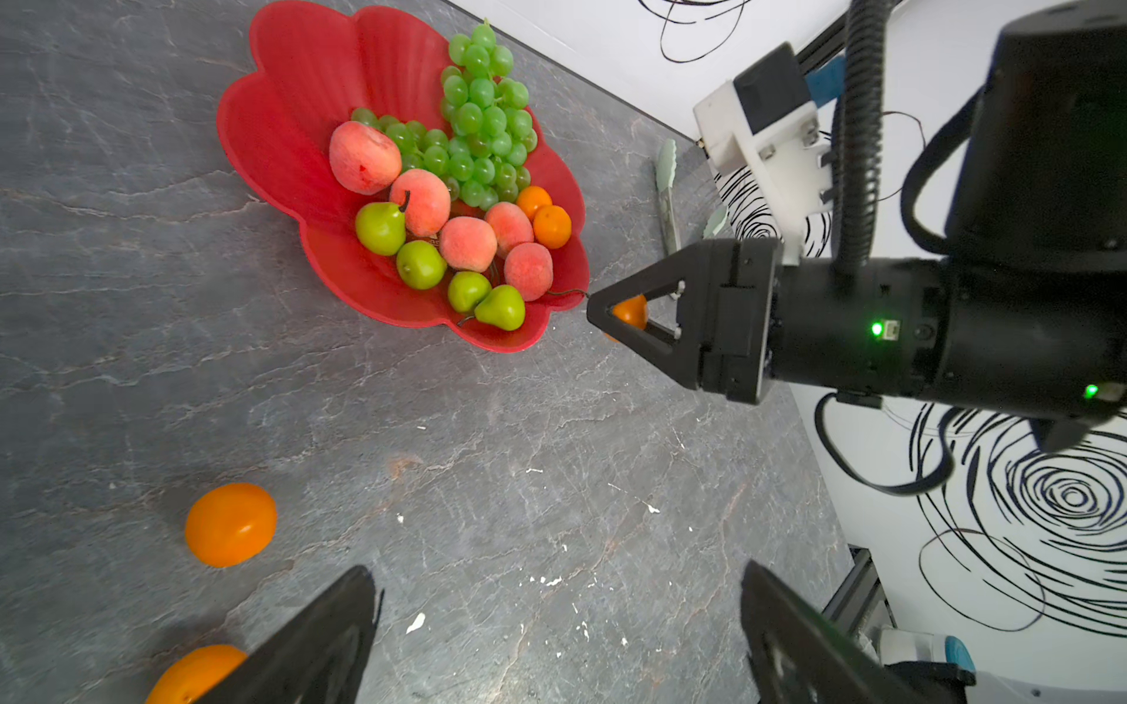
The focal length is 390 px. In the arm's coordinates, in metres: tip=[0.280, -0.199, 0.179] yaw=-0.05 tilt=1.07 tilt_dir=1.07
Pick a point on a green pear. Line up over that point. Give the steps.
Green pear: pixel (499, 311)
Going straight down, the gripper lands at: (366, 566)
Gap right in the picture ≈ 0.045 m
Gap up in the picture ≈ 0.146 m
Picture right, in the arm's axes = (cos(yaw), sin(yaw)) = (cos(-0.05), sin(-0.05)) = (0.999, -0.050)
Picture up, in the arm's axes = (-sin(yaw), cos(yaw)) = (0.050, 0.999)
Move = gap right × picture right + gap up × picture up = 0.045 × (0.999, -0.050) + 0.146 × (0.050, 0.999) = (0.052, 0.144) m
Target = tip + move = (0.280, -0.199) + (0.052, 0.144) = (0.332, -0.055) m
Distance to move = √(0.052² + 0.144²) = 0.153 m
Lined up to begin with (within 0.02 m)? 0.153 ≥ 0.02, so no
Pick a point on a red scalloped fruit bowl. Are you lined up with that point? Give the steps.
Red scalloped fruit bowl: pixel (334, 62)
Going straight down, the gripper lands at: (366, 566)
Gap right in the picture ≈ -0.086 m
Gap up in the picture ≈ 0.288 m
Picture right, in the arm's axes = (cos(yaw), sin(yaw)) = (cos(-0.05), sin(-0.05)) = (0.999, -0.050)
Picture up, in the arm's axes = (-sin(yaw), cos(yaw)) = (0.050, 0.999)
Move = gap right × picture right + gap up × picture up = -0.086 × (0.999, -0.050) + 0.288 × (0.050, 0.999) = (-0.072, 0.292) m
Target = tip + move = (0.280, -0.199) + (-0.072, 0.292) = (0.208, 0.093) m
Distance to move = √((-0.072)² + 0.292²) = 0.301 m
Lined up (within 0.02 m)? 0.301 ≥ 0.02, so no
